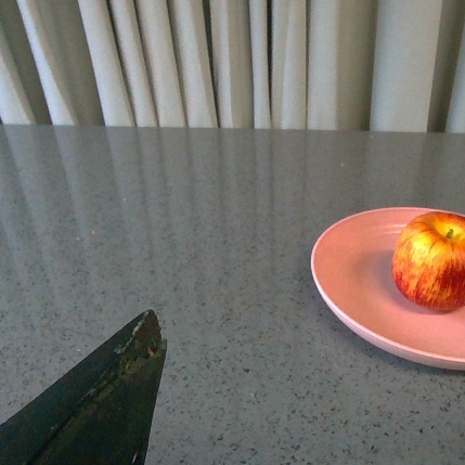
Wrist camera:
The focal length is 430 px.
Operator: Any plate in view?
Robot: Yep
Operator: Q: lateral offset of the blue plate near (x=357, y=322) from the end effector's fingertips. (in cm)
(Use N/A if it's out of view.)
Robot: N/A
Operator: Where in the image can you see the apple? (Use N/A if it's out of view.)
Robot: (x=444, y=259)
